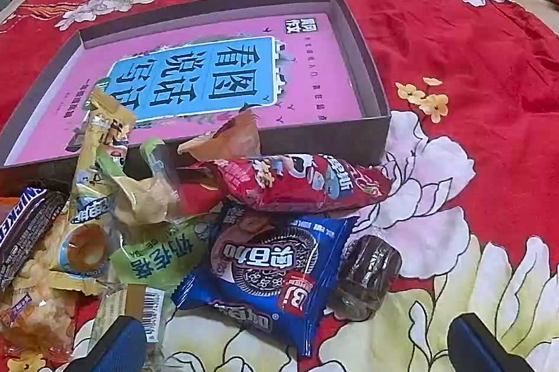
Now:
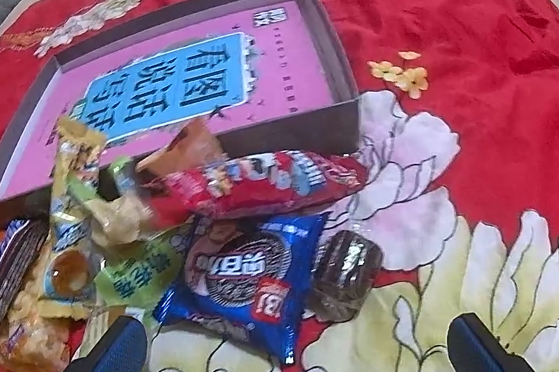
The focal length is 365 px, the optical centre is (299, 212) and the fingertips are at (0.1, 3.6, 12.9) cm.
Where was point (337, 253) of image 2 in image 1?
[363, 255]
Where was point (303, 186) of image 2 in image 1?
[334, 190]
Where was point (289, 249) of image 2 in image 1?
[317, 247]
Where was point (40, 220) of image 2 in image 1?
[59, 190]
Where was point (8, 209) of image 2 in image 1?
[19, 176]
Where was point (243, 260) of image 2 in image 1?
[272, 253]
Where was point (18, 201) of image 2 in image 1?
[31, 169]
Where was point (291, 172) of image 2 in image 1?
[325, 175]
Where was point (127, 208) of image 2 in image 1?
[157, 189]
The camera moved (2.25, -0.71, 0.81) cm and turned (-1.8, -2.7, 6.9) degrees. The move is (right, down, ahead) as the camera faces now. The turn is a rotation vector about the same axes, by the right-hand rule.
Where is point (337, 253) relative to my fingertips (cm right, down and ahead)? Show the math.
Same point in image 1: (363, 255)
Lens distortion: small
Without the rotation = (363, 255) rotated by (1.8, 2.7, -6.9) degrees = (385, 235)
Parallax in x = 385 - 337 = 48 px
Pixels from centre = 385 - 299 = 86 px
Depth = (focal length * move right - pixels from centre * move ahead) / parallax = (365 * 2.25 - 86 * 0.81) / 48 = (821.25 - 69.66) / 48 = 751.59 / 48 = 15.7 cm
Right of the camera = (x - centre x) * depth / focal length = (337 - 299) * 15.7 / 365 = 1.6 cm
Down from the camera = (y - centre y) * depth / focal length = (253 - 212) * 15.7 / 365 = 1.8 cm
From the fingertips = (right, down, depth) - fingertips = (1.6, 1.8, 15.7) - (0.1, 3.6, 12.9) = (1.5, -1.8, 2.8) cm
Would closing now pinch that exact spot? no
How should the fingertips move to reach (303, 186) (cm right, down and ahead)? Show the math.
Same point in image 1: (334, 190)
Lens distortion: small
Without the rotation = (334, 190) rotated by (1.8, 2.7, -6.9) degrees = (348, 173)
Parallax in x = 348 - 303 = 45 px
Pixels from centre = 348 - 299 = 49 px
Depth = (focal length * move right - pixels from centre * move ahead) / parallax = (365 * 2.25 - 49 * 0.81) / 45 = (821.25 - 39.69) / 45 = 781.56 / 45 = 17.4 cm
Right of the camera = (x - centre x) * depth / focal length = (303 - 299) * 17.4 / 365 = 0.2 cm
Down from the camera = (y - centre y) * depth / focal length = (186 - 212) * 17.4 / 365 = -1.2 cm
From the fingertips = (right, down, depth) - fingertips = (0.2, -1.2, 17.4) - (0.1, 3.6, 12.9) = (0.1, -4.8, 4.5) cm
Would closing now pinch that exact spot? no
